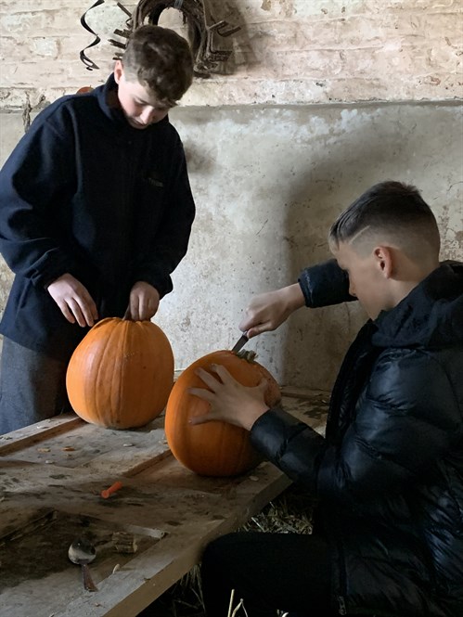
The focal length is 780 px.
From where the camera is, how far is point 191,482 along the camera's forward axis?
218 cm

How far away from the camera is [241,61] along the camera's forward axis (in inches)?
130

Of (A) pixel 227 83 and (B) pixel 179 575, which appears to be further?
(A) pixel 227 83

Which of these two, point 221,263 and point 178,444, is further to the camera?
point 221,263

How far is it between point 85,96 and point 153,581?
1.80m

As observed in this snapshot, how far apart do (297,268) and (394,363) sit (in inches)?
64.3

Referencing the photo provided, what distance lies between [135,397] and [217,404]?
571 mm

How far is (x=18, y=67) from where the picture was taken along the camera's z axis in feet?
12.5

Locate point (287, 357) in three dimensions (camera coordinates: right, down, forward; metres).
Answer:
(0.24, 0.21, 3.39)

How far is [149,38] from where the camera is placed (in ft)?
8.13

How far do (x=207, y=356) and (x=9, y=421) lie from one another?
107 centimetres

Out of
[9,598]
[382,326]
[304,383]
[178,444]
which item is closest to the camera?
[9,598]

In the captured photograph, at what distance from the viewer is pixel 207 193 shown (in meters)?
3.48

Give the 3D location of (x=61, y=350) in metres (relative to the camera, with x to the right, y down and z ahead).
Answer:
(-0.62, 0.15, 2.84)

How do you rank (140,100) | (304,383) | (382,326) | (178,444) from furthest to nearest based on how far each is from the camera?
(304,383) > (140,100) > (178,444) > (382,326)

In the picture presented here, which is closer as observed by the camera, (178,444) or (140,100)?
(178,444)

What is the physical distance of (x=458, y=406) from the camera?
5.45 feet

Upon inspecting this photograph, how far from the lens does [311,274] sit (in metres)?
2.53

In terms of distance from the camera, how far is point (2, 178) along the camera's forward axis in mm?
2701

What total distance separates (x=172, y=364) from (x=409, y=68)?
1.46 m

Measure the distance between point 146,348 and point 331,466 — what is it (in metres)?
0.93

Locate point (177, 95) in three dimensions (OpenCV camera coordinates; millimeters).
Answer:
(-171, -678, 2479)

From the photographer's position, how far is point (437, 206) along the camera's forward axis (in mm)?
2998
